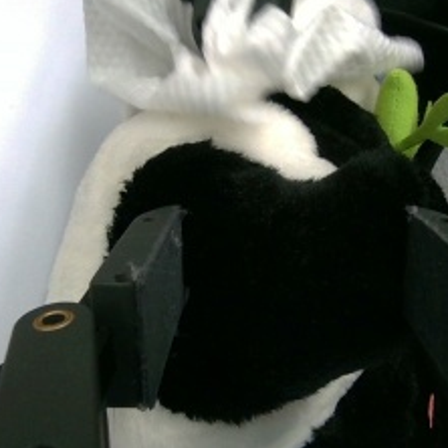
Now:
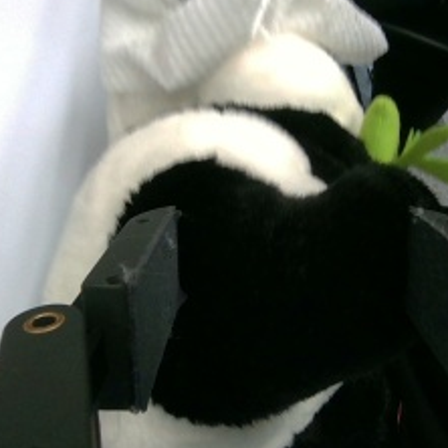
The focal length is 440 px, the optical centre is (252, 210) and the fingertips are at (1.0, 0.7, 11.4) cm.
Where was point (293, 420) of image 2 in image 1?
[308, 414]
